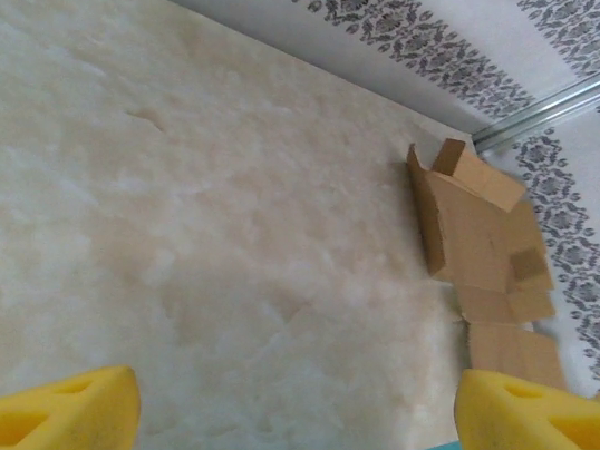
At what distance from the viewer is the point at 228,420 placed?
0.265m

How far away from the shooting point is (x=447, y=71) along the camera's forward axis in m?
0.588

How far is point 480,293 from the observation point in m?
0.567

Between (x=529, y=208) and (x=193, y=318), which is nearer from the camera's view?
(x=193, y=318)

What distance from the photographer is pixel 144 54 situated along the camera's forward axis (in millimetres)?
313

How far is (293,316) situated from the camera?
331 millimetres

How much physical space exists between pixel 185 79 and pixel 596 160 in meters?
0.655

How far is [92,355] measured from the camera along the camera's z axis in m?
0.224

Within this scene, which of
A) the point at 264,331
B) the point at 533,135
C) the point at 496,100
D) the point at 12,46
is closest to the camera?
the point at 12,46

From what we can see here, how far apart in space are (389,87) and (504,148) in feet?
1.060

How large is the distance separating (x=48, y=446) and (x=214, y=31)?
1.221 ft

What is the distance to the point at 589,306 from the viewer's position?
67.9 centimetres

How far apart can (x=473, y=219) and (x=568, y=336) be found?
0.266 metres

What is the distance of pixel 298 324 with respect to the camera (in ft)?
1.088

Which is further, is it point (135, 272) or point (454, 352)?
point (454, 352)

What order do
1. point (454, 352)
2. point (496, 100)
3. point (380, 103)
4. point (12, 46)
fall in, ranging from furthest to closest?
1. point (496, 100)
2. point (380, 103)
3. point (454, 352)
4. point (12, 46)

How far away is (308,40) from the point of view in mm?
465

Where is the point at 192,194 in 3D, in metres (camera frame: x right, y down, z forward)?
(-0.074, -0.021, 0.302)

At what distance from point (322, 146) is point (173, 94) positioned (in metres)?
0.161

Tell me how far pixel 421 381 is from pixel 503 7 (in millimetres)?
412

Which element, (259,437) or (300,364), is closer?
(259,437)

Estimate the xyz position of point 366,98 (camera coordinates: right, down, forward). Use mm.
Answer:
(80, -152, 529)

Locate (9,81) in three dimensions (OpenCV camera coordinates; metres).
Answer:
(-0.162, -0.080, 0.240)
